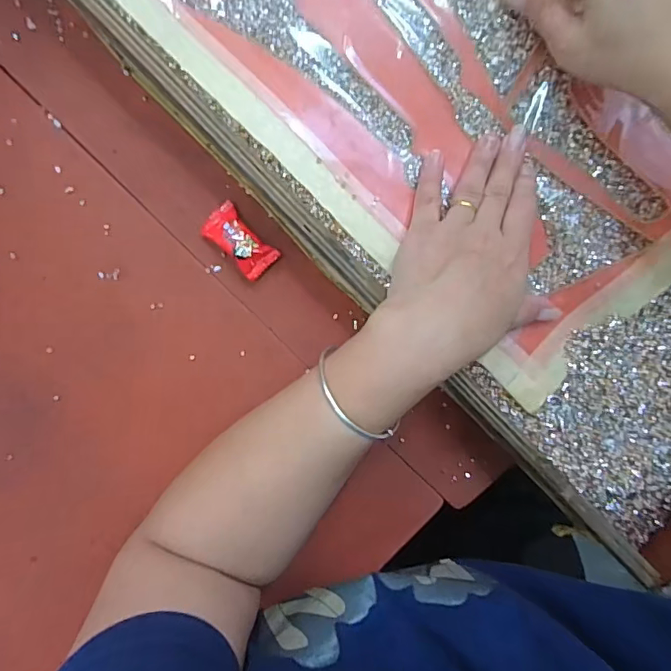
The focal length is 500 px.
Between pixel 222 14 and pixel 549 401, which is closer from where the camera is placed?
pixel 222 14

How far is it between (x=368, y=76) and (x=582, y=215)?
0.558 feet

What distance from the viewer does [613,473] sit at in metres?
0.359

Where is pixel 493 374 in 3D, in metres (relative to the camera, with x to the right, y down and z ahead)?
(0.107, 0.026, 0.338)

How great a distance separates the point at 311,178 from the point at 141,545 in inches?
9.41

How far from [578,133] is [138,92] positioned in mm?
288

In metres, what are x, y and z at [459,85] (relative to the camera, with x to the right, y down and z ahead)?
(0.080, -0.162, 0.324)

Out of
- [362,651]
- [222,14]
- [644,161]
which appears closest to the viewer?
[362,651]

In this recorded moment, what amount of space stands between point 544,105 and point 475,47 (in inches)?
2.30

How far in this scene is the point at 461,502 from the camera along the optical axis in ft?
1.225

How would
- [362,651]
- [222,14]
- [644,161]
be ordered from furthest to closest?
[644,161], [222,14], [362,651]

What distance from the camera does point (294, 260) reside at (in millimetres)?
336

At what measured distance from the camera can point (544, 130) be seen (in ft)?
1.081

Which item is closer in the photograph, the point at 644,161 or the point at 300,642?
the point at 300,642

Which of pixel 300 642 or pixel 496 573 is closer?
pixel 300 642

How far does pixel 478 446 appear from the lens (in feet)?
1.211

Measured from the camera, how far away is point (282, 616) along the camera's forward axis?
30.3 centimetres

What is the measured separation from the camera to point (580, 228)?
0.340 metres

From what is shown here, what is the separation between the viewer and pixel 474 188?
0.323m

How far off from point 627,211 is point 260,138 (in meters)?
0.252

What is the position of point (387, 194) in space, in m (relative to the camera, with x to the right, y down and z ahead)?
(0.034, -0.091, 0.324)

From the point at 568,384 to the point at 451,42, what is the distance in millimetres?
239

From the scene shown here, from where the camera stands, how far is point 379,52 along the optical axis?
32.1 cm
